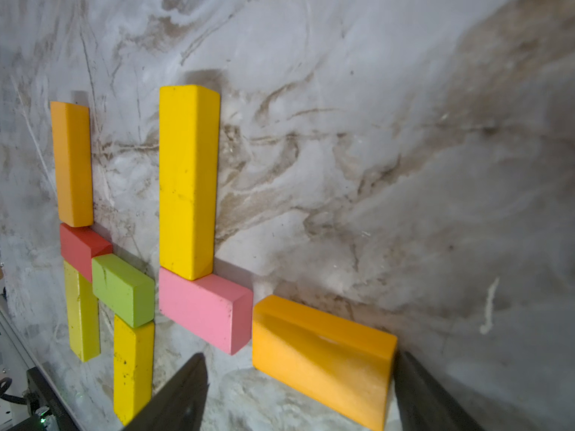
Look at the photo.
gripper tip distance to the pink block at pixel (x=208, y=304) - 59 millimetres
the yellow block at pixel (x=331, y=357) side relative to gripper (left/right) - right
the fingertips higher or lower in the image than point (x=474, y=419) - higher
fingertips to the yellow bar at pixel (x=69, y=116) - 233 millimetres
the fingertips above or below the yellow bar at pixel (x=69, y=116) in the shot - below
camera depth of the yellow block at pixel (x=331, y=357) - 95 millimetres
